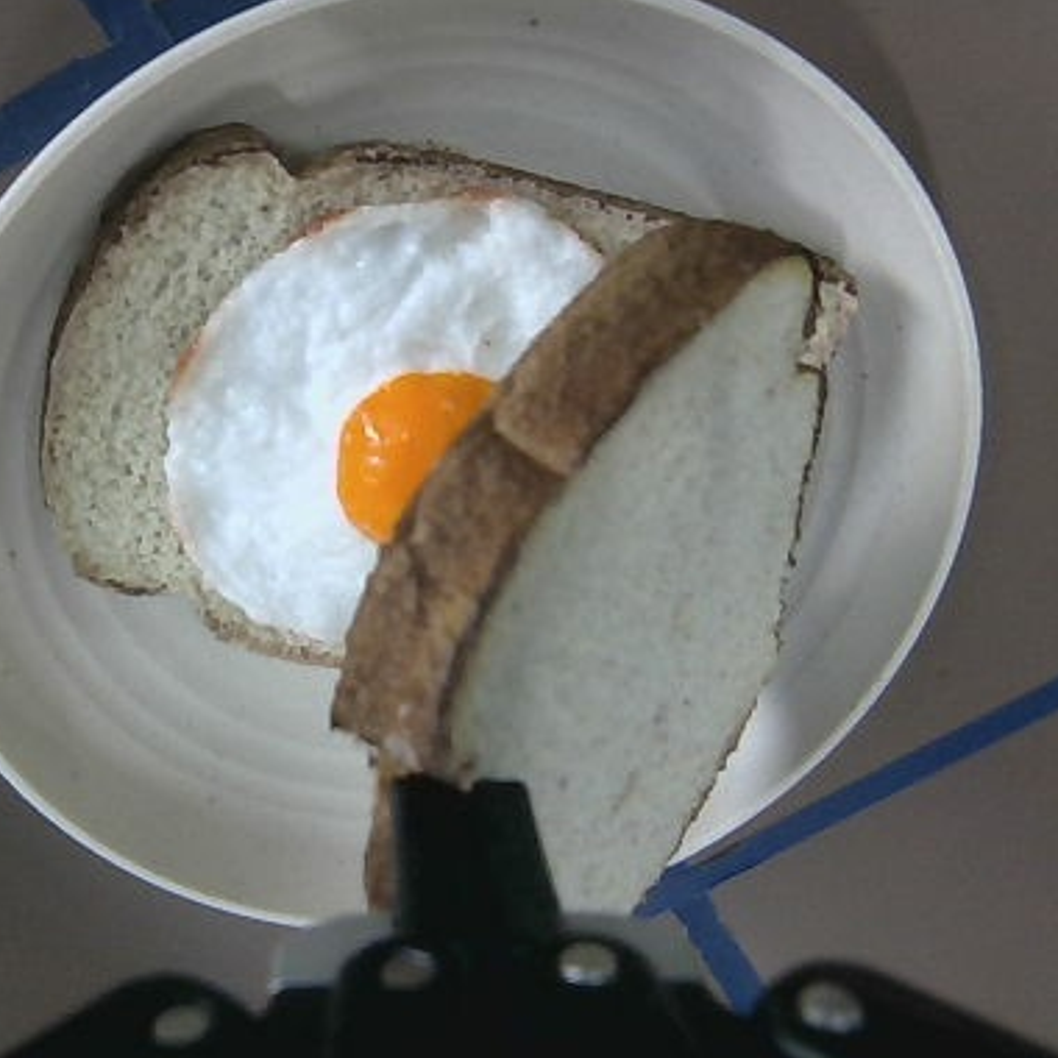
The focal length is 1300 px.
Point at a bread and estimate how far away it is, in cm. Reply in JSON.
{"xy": [563, 630], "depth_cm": 16.3}
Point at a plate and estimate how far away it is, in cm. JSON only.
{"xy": [174, 747], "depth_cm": 26.9}
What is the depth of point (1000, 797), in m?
0.322
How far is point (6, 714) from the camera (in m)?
0.246
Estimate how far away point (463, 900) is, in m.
0.127
